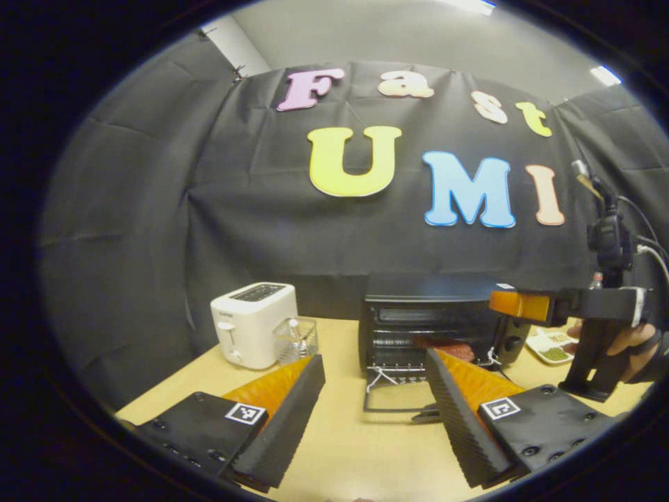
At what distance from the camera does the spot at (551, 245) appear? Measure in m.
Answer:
Approximately 0.64 meters
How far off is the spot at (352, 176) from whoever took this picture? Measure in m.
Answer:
Approximately 0.78 meters
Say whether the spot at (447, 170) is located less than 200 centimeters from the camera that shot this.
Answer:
Yes
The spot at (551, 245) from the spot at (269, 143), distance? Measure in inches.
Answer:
Approximately 53 inches
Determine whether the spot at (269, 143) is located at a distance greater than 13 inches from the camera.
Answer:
Yes
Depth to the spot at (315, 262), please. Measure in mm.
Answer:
Approximately 805 millimeters
